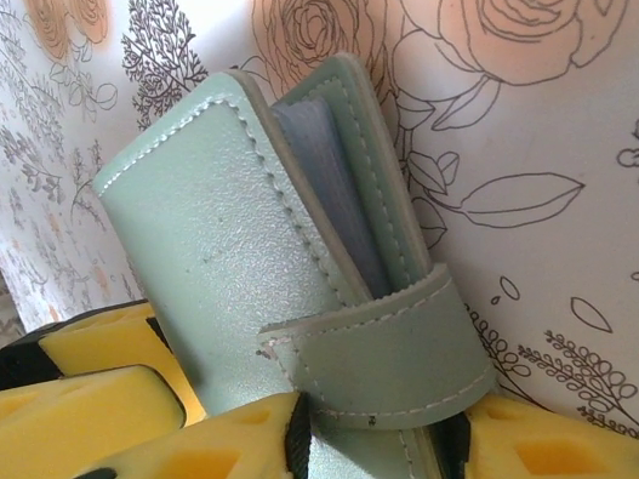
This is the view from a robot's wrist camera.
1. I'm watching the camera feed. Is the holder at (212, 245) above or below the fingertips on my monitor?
above
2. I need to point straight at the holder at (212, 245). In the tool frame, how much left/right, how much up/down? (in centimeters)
3.1 centimeters to the left; 3.2 centimeters up
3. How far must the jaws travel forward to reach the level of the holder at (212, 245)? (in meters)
0.010 meters
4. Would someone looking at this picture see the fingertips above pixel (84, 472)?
yes
